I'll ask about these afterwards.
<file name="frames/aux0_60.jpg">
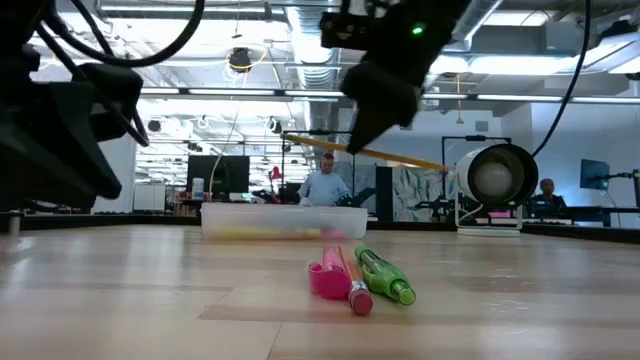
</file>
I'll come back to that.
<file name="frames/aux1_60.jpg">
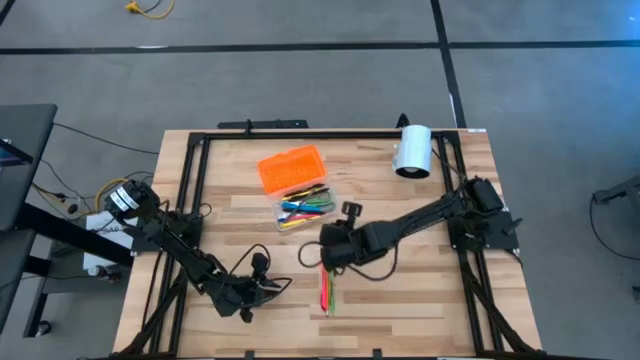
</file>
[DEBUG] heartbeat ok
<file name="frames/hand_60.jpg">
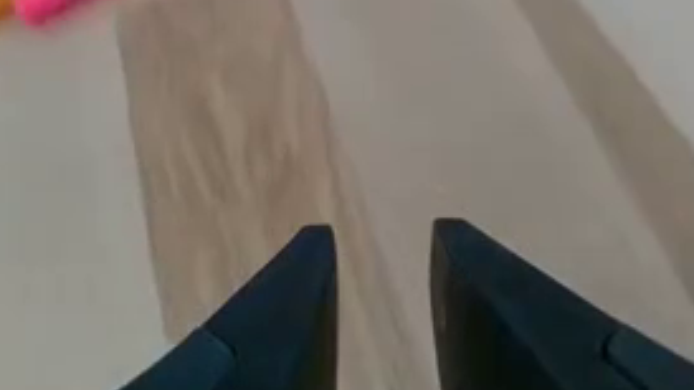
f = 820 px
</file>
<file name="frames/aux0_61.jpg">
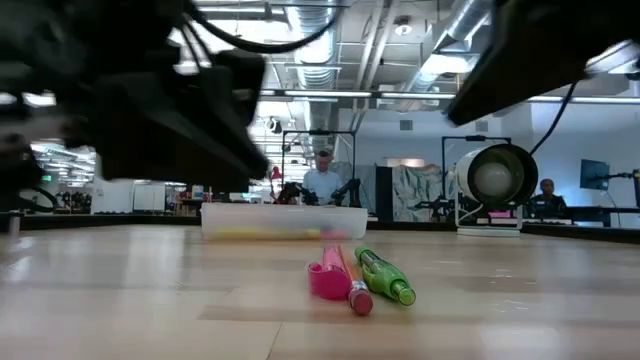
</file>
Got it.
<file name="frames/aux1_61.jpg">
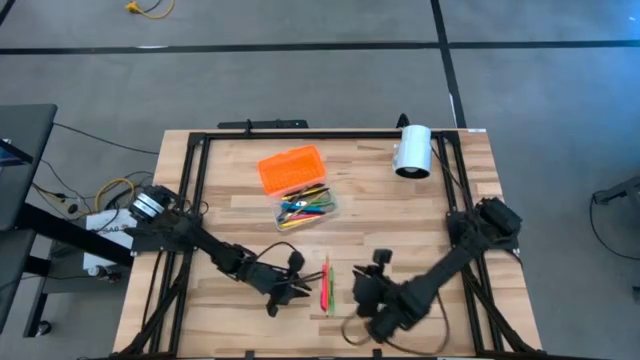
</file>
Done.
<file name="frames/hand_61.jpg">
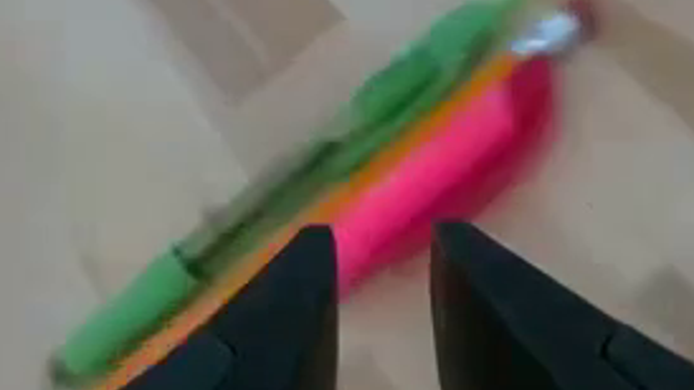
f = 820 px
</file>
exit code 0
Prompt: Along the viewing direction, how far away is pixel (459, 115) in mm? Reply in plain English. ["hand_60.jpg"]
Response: Estimated at 161 mm.

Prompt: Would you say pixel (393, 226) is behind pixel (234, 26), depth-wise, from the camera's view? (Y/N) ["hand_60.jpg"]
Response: N.

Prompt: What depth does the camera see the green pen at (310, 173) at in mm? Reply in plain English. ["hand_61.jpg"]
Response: It's roughly 180 mm from the lens.

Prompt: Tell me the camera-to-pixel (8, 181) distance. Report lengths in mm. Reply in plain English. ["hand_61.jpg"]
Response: It's about 235 mm away.

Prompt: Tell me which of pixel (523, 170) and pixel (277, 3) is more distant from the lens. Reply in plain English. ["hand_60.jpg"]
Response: The more distant is pixel (277, 3).

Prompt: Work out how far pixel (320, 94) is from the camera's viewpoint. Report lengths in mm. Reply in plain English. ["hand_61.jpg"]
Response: The depth is 199 mm.

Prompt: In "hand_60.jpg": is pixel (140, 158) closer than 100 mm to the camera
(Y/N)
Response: N.

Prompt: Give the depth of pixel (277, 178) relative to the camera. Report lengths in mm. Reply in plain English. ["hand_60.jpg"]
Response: The depth is 170 mm.

